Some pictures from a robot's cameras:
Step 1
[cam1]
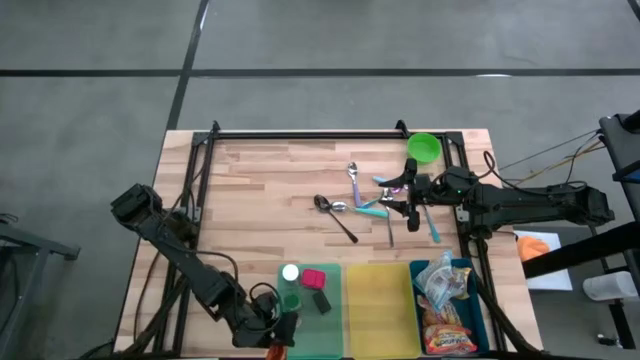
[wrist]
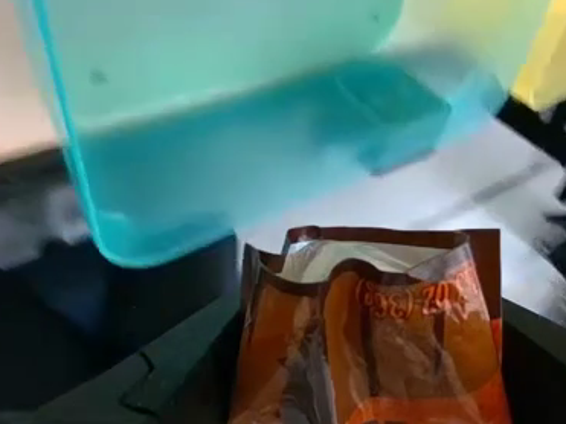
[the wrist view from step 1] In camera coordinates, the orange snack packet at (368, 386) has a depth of 7.6 centimeters.
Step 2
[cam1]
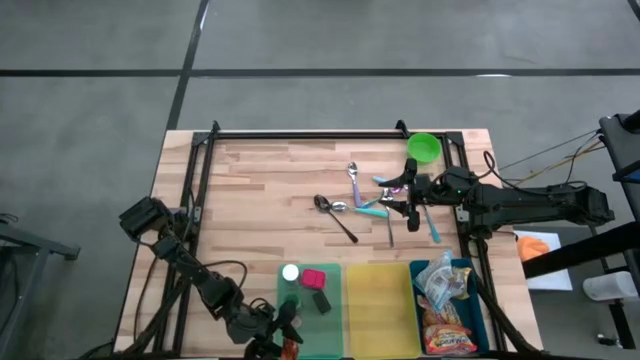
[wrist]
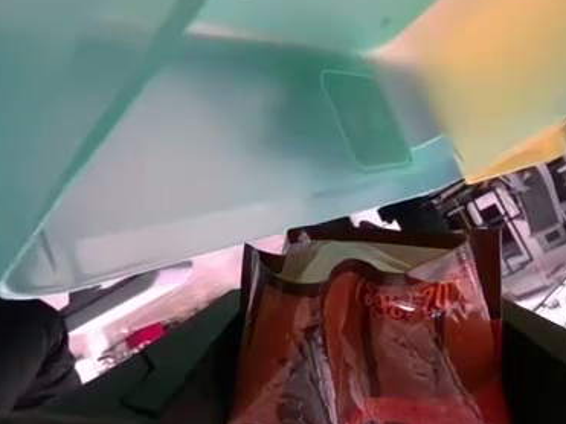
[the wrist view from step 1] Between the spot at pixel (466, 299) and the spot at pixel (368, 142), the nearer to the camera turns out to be the spot at pixel (466, 299).
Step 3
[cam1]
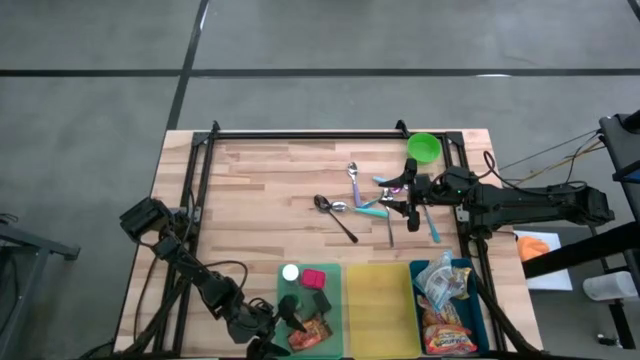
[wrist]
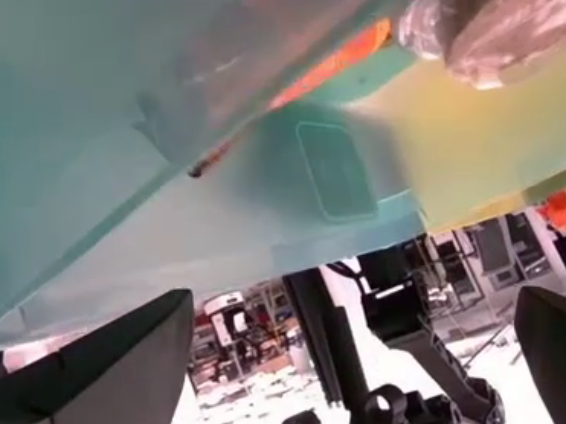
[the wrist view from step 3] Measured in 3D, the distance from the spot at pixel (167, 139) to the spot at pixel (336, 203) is 16.0 centimeters.
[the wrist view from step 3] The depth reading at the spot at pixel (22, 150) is 7.0 centimeters.
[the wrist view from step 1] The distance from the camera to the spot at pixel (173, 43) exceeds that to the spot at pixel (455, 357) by 11.3 centimeters.
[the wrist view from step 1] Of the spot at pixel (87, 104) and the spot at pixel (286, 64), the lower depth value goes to the spot at pixel (87, 104).
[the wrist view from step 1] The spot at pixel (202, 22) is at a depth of 19.0 centimeters.
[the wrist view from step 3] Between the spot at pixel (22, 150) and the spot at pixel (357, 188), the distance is 16.9 centimeters.
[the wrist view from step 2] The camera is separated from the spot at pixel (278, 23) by 16.8 centimeters.
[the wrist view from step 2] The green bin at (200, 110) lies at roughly 14.9 centimeters from the camera.
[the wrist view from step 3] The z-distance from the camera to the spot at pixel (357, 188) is 22.4 centimeters.
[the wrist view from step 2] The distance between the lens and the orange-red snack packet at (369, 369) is 7.8 centimeters.
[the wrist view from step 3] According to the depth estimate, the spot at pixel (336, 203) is 20.8 centimeters from the camera.
